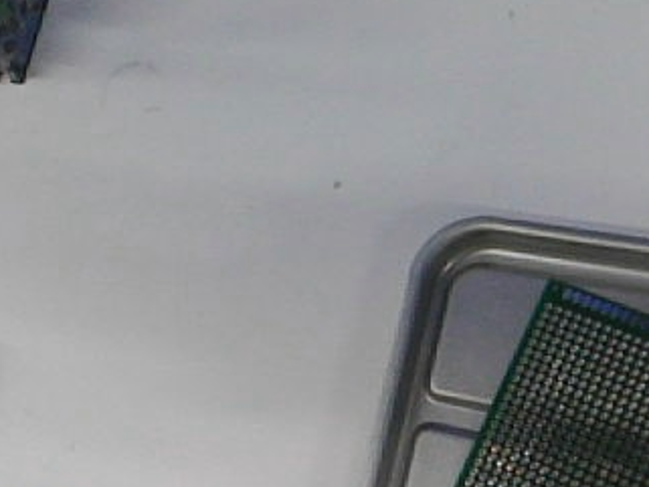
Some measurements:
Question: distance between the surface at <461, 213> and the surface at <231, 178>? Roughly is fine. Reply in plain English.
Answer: Straight-line distance, the surface at <461, 213> to the surface at <231, 178>: 7 centimetres.

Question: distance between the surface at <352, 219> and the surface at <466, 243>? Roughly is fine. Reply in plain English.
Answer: Straight-line distance, the surface at <352, 219> to the surface at <466, 243>: 4 centimetres.

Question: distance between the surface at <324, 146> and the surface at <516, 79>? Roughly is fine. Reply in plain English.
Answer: Straight-line distance, the surface at <324, 146> to the surface at <516, 79>: 6 centimetres.

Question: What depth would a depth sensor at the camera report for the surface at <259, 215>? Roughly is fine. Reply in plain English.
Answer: The depth at the surface at <259, 215> is 29 centimetres.

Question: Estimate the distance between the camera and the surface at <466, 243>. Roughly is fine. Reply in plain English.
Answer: The depth of the surface at <466, 243> is 26 centimetres.

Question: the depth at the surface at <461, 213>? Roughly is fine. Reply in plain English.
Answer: The surface at <461, 213> appears at a camera distance of 27 centimetres.

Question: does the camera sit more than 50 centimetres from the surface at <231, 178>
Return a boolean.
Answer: false

